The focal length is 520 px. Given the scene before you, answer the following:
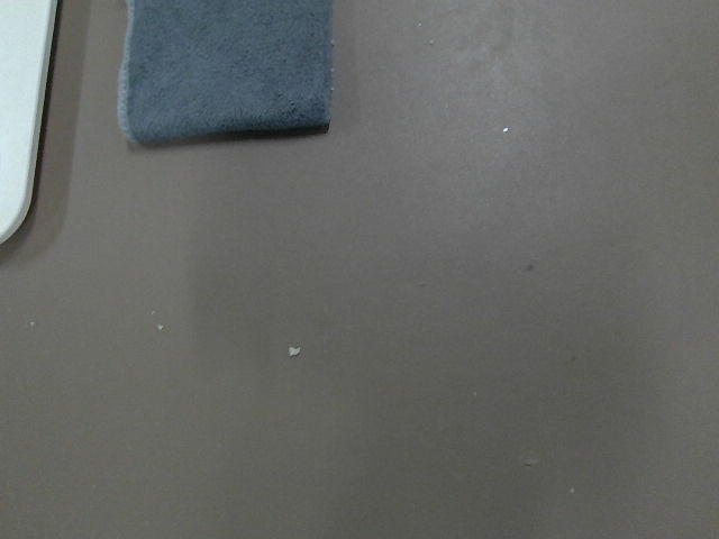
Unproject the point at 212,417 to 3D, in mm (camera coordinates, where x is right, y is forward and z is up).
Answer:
(-78, 275, -79)

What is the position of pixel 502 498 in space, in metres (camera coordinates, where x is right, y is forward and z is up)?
(0.068, 0.248, -0.110)

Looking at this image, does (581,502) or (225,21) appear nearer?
(581,502)

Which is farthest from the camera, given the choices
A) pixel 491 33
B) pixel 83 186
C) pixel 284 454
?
pixel 83 186

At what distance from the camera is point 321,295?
0.278 metres

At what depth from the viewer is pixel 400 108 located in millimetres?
290

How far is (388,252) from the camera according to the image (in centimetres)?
27.7

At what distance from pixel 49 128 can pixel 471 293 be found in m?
0.276

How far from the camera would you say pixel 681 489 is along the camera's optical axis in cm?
23.7

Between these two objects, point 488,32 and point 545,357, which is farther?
point 488,32

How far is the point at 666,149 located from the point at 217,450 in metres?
0.279

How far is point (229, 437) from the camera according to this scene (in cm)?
27.2

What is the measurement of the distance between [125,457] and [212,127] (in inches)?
7.38

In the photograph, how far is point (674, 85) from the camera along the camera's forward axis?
26.9 centimetres

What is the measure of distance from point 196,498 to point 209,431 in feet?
0.111

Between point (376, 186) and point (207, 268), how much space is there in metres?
0.105

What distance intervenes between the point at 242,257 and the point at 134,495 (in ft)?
0.453

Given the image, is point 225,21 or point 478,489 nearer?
point 478,489

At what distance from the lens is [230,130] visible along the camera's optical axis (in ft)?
0.973

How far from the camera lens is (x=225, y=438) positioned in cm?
27.2

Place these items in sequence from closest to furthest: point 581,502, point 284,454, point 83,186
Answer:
point 581,502 < point 284,454 < point 83,186

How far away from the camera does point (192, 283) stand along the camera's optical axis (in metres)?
0.290

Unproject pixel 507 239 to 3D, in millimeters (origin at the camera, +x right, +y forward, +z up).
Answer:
(76, 268, 15)
